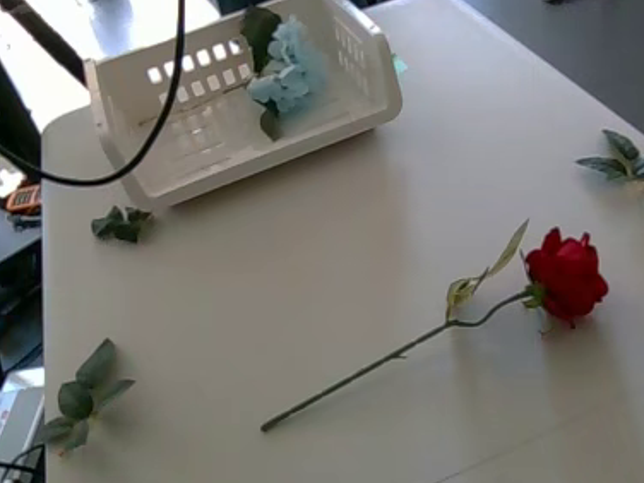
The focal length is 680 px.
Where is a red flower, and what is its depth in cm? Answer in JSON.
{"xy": [562, 278], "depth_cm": 58.6}
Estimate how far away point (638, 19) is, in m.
2.536
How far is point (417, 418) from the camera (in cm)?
58.4
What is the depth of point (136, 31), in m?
3.392
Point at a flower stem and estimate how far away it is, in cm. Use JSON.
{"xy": [451, 324], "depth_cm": 64.6}
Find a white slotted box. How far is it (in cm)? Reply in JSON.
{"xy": [214, 129], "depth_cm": 96.4}
